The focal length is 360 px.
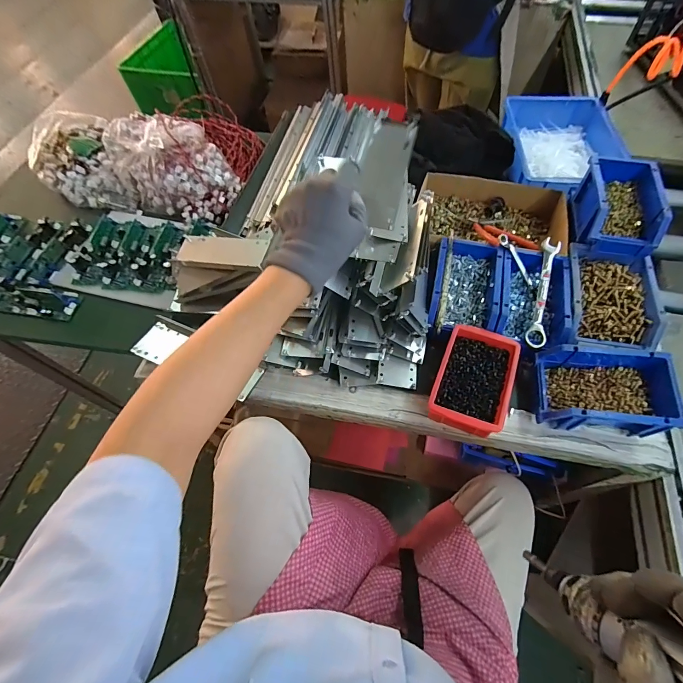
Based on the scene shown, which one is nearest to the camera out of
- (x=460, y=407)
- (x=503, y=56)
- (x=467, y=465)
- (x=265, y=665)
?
(x=265, y=665)

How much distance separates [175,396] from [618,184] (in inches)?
28.94

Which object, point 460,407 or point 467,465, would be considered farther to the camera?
point 467,465

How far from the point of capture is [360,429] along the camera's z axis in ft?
2.810

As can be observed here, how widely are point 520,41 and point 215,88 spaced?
4.467 feet

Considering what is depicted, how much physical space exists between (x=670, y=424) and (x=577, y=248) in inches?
11.45

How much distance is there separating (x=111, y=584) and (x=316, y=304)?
369mm

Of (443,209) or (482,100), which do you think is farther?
(482,100)

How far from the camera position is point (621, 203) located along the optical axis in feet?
1.853

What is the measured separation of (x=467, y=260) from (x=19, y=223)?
98.3cm

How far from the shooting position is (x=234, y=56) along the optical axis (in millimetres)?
1955

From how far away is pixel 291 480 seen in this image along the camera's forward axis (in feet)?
1.539

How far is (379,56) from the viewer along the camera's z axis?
150.3cm

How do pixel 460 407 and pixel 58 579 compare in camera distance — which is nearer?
pixel 58 579

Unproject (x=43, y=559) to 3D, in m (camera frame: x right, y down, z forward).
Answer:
(-0.163, 0.121, 0.205)

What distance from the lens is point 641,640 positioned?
7.42 inches

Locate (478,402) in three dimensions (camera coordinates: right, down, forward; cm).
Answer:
(18.9, 8.4, 46.6)

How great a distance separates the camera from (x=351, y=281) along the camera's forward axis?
51.8 centimetres

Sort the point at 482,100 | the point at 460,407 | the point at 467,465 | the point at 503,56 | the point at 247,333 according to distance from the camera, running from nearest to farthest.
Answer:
the point at 247,333 → the point at 460,407 → the point at 467,465 → the point at 503,56 → the point at 482,100

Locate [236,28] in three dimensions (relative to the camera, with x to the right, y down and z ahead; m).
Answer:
(-0.520, -1.595, 1.936)

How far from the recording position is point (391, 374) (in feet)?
1.728

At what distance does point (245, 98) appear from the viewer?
78.91 inches

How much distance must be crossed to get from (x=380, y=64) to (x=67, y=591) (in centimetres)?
187.4
